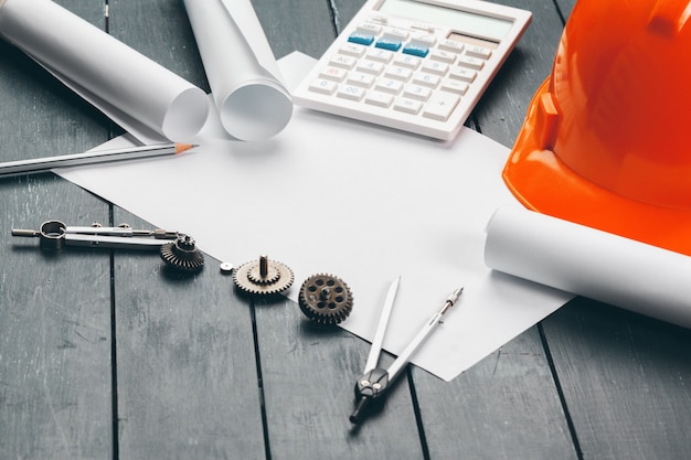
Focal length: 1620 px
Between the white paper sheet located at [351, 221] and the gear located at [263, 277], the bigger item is the white paper sheet.
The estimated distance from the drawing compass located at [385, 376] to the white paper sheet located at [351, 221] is 5.5 in.
